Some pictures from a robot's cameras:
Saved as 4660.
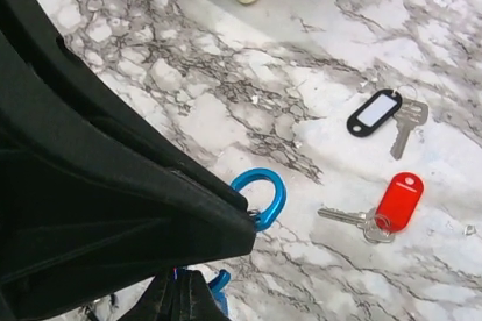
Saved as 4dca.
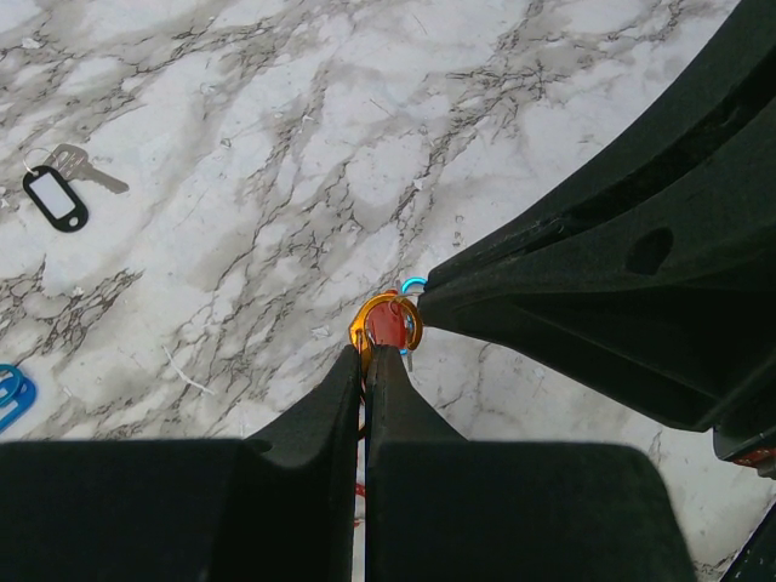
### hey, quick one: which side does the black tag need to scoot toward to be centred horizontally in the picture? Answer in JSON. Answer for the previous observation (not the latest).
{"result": "left"}

